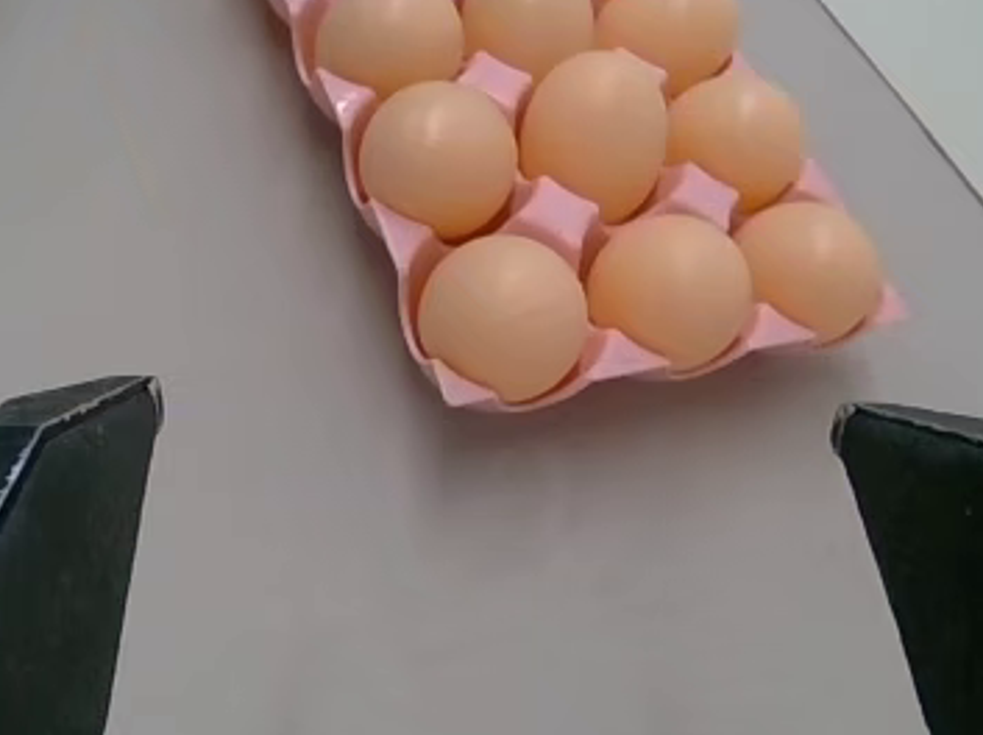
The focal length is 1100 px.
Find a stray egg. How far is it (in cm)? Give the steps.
Location: (502, 304)
Opposite edges: (436, 270), (577, 355)
Apparent span = sqrt((577 - 436)^2 + (355 - 270)^2) = 165 px
Physical span ≈ 3.7 cm
Depth = focal length * physical span / apparent span = 1100 * 3.7 / 165 = 24.7 cm
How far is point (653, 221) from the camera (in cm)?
27.3
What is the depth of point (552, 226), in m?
0.27
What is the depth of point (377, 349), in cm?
27.1
